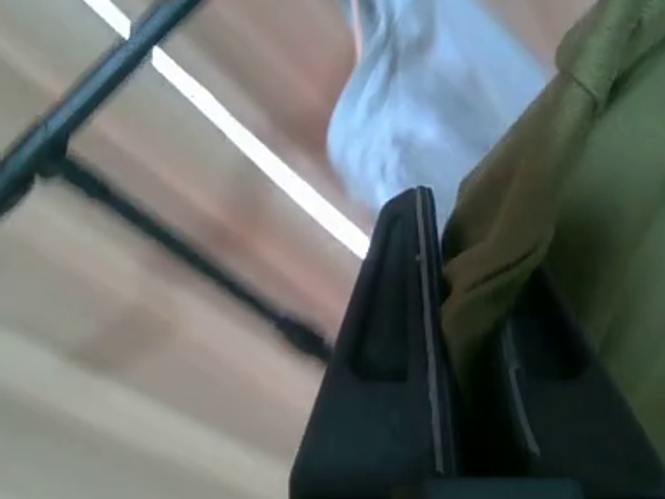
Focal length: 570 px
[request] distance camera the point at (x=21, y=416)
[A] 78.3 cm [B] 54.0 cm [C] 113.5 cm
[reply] [A]
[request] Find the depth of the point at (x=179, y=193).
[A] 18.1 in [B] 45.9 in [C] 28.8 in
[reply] [C]
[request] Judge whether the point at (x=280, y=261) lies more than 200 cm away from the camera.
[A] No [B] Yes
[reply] [A]
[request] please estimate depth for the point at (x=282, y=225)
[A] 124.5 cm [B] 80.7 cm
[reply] [B]
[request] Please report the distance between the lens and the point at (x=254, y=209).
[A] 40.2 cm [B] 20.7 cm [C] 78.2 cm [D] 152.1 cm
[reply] [C]
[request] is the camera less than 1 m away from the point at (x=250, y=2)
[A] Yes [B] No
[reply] [A]
